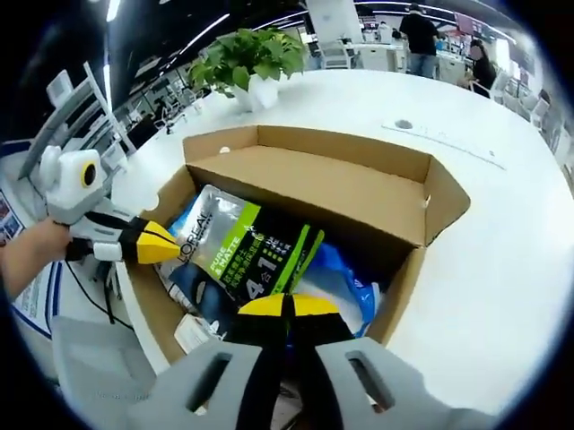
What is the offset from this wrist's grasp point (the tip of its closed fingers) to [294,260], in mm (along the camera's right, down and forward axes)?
(-6, -19, 9)

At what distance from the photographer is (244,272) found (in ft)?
0.481

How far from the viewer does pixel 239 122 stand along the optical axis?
543mm

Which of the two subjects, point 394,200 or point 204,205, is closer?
point 394,200

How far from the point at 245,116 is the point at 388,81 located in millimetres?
539

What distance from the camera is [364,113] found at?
0.369m

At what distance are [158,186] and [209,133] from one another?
31.6cm

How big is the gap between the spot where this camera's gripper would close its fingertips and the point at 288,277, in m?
0.014

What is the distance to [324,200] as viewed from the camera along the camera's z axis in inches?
5.26

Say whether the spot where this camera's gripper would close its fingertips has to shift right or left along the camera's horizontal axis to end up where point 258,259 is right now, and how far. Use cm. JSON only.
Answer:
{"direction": "left", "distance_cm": 3.4}

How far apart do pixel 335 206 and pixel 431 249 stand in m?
0.136

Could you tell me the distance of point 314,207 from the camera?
129 mm

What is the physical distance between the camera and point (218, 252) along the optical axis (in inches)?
6.38

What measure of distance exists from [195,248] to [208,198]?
0.056 meters

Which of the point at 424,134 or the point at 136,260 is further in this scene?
the point at 424,134

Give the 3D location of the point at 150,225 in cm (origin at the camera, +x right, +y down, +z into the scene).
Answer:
(-15.1, 1.5, 16.7)

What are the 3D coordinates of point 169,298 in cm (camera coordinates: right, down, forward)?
(-14.1, 10.3, 17.5)

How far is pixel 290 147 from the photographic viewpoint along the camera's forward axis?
0.300 m

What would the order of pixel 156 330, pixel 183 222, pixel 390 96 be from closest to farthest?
pixel 156 330 < pixel 183 222 < pixel 390 96

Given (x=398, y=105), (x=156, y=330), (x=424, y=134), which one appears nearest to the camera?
(x=156, y=330)

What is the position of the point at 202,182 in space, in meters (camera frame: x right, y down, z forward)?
(-0.118, -0.041, 0.240)

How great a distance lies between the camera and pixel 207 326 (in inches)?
4.99

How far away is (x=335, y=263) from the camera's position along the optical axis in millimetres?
128

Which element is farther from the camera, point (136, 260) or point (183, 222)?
point (183, 222)

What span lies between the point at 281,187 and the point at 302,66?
0.503 m

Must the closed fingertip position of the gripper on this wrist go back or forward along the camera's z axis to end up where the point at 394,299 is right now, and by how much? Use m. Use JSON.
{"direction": "back", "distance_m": 0.046}

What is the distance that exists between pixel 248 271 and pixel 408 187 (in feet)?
0.592
